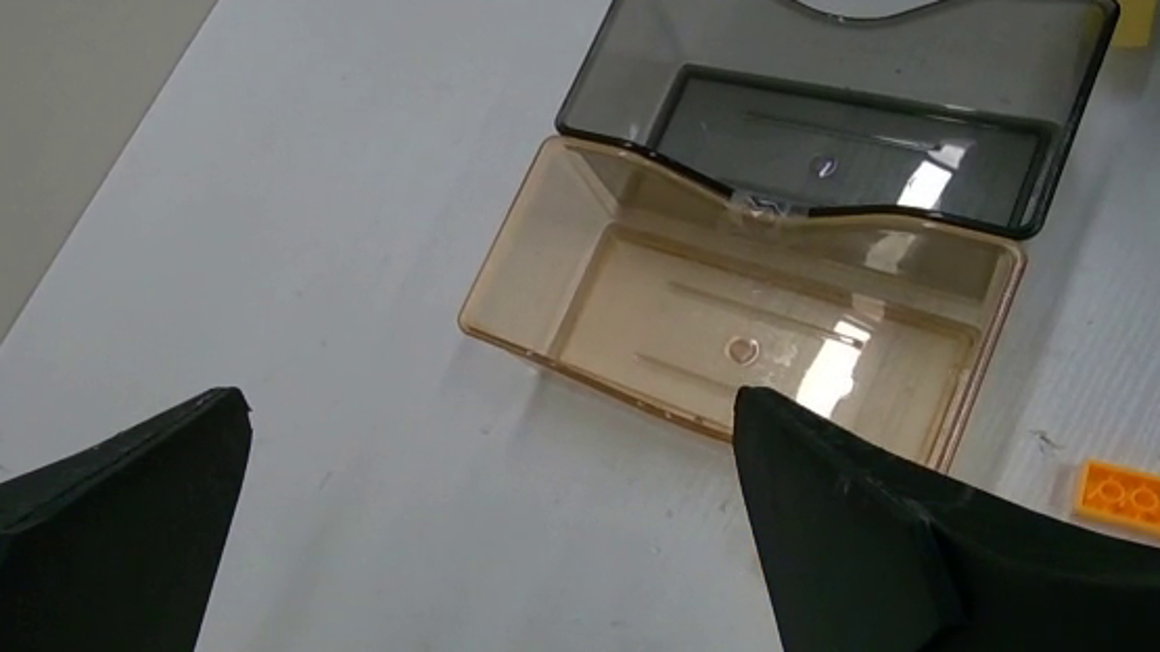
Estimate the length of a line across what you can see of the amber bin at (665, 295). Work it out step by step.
True size ≈ 17.0 cm
Edges: (490, 251), (984, 366)
Size in the image = sqrt((984 - 490)^2 + (366 - 251)^2) = 507 px
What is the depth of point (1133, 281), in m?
0.263
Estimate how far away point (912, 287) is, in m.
0.287
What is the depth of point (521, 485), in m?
0.327
